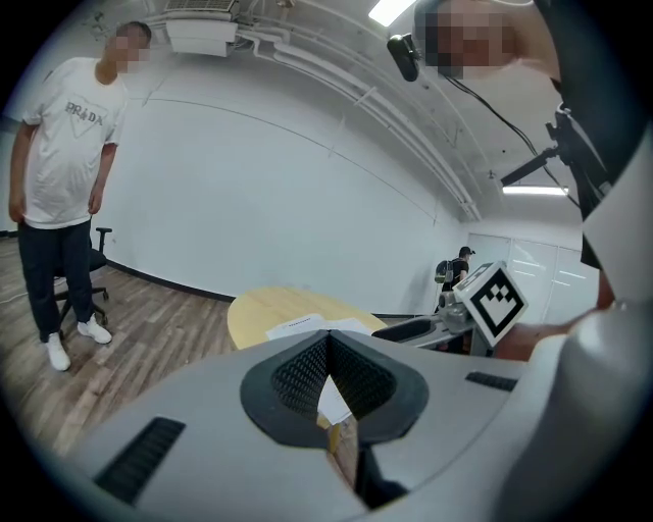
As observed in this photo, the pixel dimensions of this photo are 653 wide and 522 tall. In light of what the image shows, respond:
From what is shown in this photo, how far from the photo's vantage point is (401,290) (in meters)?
2.733

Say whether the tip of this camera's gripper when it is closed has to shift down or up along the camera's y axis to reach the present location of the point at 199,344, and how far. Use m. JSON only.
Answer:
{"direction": "down", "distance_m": 0.608}

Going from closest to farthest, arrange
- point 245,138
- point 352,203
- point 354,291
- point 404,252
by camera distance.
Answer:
point 245,138, point 352,203, point 354,291, point 404,252

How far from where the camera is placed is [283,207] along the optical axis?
167.3cm

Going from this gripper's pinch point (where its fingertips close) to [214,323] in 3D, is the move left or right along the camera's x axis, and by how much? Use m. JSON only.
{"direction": "left", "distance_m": 1.059}

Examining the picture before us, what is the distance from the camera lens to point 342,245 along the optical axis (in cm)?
205.7

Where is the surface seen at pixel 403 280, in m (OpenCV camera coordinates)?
(1.419, 0.420, 2.704)

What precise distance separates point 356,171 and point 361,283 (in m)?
1.635

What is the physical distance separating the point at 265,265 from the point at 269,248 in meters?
0.210

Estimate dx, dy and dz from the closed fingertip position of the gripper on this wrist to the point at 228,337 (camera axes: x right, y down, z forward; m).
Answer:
(-0.857, 0.626, 0.986)

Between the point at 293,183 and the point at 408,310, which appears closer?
the point at 293,183

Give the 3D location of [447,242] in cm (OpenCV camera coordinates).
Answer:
(290.5, -39.9, 319.2)

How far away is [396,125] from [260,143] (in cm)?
172.7

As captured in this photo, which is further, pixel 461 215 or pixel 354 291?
pixel 461 215

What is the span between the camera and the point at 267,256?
1714 millimetres

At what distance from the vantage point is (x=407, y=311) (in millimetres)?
2974

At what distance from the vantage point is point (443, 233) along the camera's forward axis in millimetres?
3053

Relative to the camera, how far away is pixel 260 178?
1.516 metres

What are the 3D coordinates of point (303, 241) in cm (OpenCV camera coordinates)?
(-29.3, -21.2, 184.3)

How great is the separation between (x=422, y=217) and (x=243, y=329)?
322.7cm

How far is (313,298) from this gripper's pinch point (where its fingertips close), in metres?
0.604

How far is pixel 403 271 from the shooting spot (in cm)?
265.1

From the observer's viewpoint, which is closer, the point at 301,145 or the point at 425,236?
the point at 301,145

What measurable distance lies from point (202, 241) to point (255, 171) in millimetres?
954

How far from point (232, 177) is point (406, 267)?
2.979m

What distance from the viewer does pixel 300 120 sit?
4.999 feet

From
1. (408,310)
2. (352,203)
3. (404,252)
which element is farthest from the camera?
(408,310)
